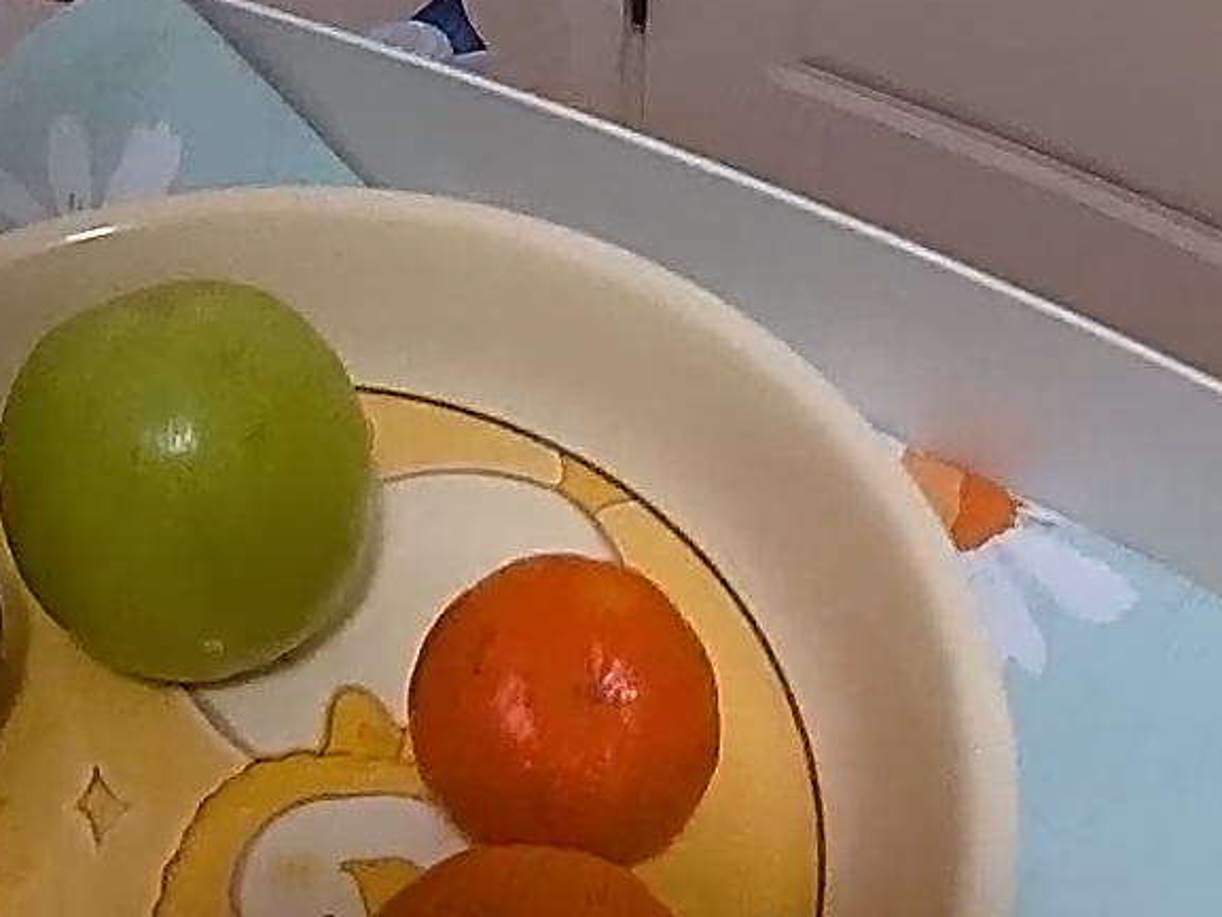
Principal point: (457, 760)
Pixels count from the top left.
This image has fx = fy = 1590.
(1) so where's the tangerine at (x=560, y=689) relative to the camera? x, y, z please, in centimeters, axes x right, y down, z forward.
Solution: (0.7, 1.0, 18.6)
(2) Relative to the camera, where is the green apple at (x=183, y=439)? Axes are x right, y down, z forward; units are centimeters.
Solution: (-4.1, -2.1, 19.7)
